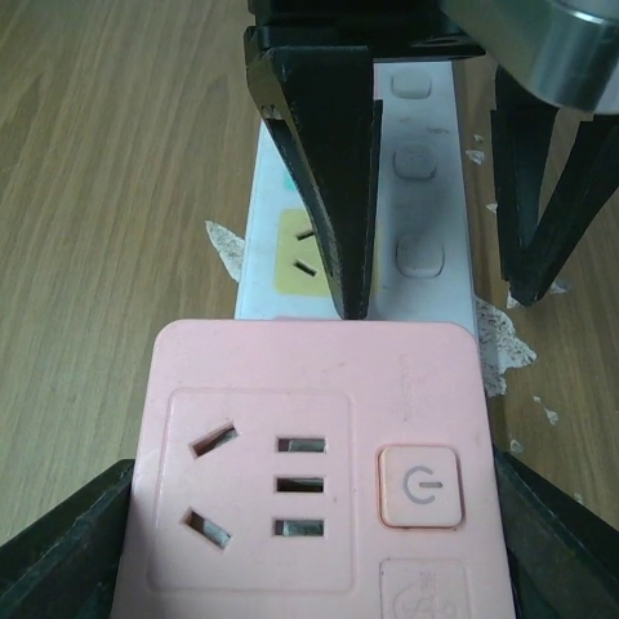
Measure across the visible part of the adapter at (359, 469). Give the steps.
Actual size ≈ 5.9 cm
Edges: (136, 469), (493, 469)
Apparent size = 493 − 136 = 357 px
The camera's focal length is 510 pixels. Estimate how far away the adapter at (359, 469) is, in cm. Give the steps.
Distance from the camera = focal length × actual size ÷ apparent size = 510 × 5.9 ÷ 357 = 8.4 cm
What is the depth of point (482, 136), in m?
0.234
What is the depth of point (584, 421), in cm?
17.7
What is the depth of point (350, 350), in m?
0.093
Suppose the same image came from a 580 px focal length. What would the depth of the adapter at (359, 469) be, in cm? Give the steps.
Distance from the camera = focal length × actual size ÷ apparent size = 580 × 5.9 ÷ 357 = 9.6 cm
